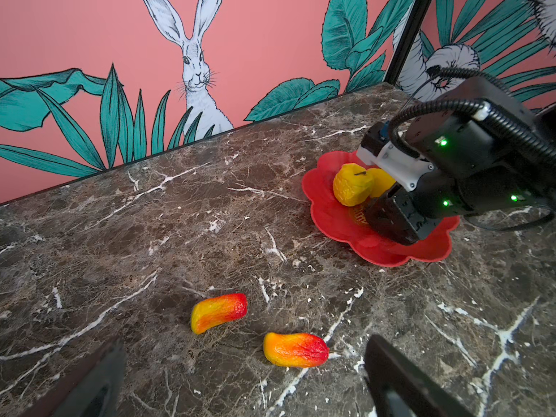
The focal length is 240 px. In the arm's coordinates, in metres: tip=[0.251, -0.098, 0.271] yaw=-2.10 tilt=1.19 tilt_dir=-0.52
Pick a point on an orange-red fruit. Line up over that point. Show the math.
Orange-red fruit: pixel (223, 309)
Going straight down, the gripper lands at: (249, 411)
Gap right in the image ≈ -0.034 m
Gap up in the image ≈ 0.101 m
Image right, in the arm's axes = (cos(yaw), sin(yaw)) = (cos(-2.10), sin(-2.10)) = (-0.505, -0.863)
Image up, in the arm's axes = (-sin(yaw), cos(yaw)) = (0.863, -0.505)
Move = gap right · image right + gap up · image up = -0.034 · (-0.505, -0.863) + 0.101 · (0.863, -0.505) = (0.104, -0.022) m
New position = tip + move = (0.251, -0.098) + (0.104, -0.022) = (0.355, -0.120) m
Length of the move = √(0.104² + (-0.022)²) = 0.106 m
Already lined up (within 0.02 m)? 0.106 ≥ 0.02, so no
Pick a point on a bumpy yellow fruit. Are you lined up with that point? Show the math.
Bumpy yellow fruit: pixel (353, 183)
Going straight down, the gripper lands at: (249, 411)
Gap right in the image ≈ 0.189 m
Gap up in the image ≈ 0.290 m
Image right, in the arm's axes = (cos(yaw), sin(yaw)) = (cos(-2.10), sin(-2.10)) = (-0.505, -0.863)
Image up, in the arm's axes = (-sin(yaw), cos(yaw)) = (0.863, -0.505)
Move = gap right · image right + gap up · image up = 0.189 · (-0.505, -0.863) + 0.290 · (0.863, -0.505) = (0.155, -0.310) m
New position = tip + move = (0.251, -0.098) + (0.155, -0.310) = (0.406, -0.408) m
Length of the move = √(0.155² + (-0.310)²) = 0.347 m
Lined up (within 0.02 m)? 0.347 ≥ 0.02, so no
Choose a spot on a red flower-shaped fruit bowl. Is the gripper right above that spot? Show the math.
Red flower-shaped fruit bowl: pixel (341, 222)
Going straight down, the gripper lands at: (249, 411)
Gap right in the image ≈ 0.169 m
Gap up in the image ≈ 0.246 m
Image right, in the arm's axes = (cos(yaw), sin(yaw)) = (cos(-2.10), sin(-2.10)) = (-0.505, -0.863)
Image up, in the arm's axes = (-sin(yaw), cos(yaw)) = (0.863, -0.505)
Move = gap right · image right + gap up · image up = 0.169 · (-0.505, -0.863) + 0.246 · (0.863, -0.505) = (0.127, -0.270) m
New position = tip + move = (0.251, -0.098) + (0.127, -0.270) = (0.378, -0.368) m
Length of the move = √(0.127² + (-0.270)²) = 0.298 m
Lined up (within 0.02 m)? 0.298 ≥ 0.02, so no
